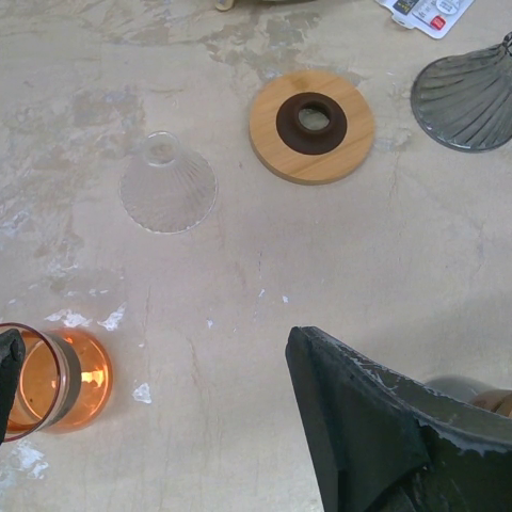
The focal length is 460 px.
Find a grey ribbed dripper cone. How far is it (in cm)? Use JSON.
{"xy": [476, 91], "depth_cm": 44.8}
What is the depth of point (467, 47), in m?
0.474
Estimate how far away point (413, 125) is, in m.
0.454
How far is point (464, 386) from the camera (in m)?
0.392
